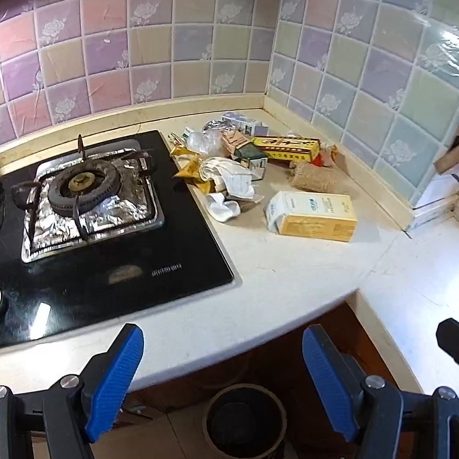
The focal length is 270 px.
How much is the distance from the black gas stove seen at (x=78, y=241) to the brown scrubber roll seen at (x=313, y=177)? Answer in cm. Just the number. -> 39.4
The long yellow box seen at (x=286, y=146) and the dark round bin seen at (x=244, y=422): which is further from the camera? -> dark round bin
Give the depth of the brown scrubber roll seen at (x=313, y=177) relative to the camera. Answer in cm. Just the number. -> 44.1
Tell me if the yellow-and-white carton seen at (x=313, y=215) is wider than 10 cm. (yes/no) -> no
